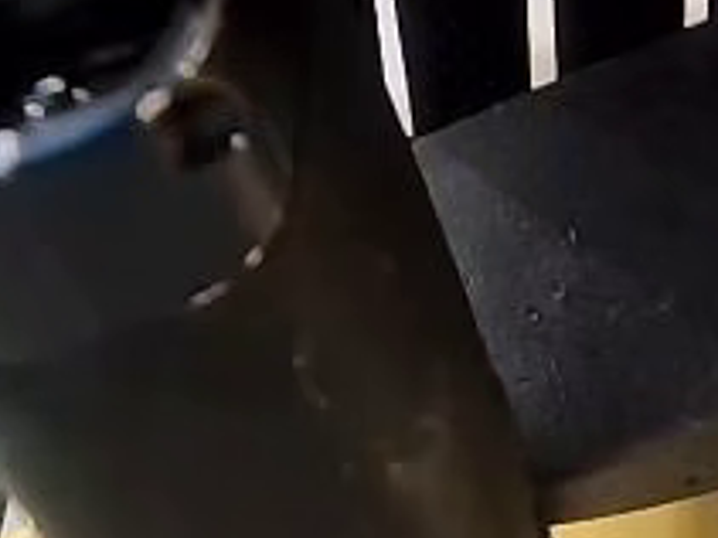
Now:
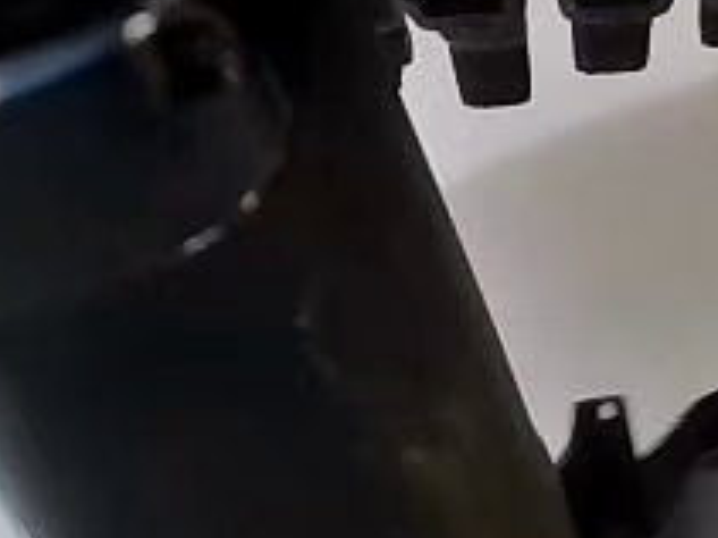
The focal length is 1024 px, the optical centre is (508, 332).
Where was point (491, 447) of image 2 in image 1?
on the gripper
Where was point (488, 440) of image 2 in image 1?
on the gripper
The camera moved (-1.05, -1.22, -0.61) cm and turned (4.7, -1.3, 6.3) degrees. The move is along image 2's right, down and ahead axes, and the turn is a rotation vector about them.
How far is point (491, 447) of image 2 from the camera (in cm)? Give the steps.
In image 1: it moves with the camera, so can't triangulate
Estimated depth ≈ 6.2 cm
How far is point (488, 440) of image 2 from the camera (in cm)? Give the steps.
In image 1: it moves with the camera, so can't triangulate
Estimated depth ≈ 6.2 cm
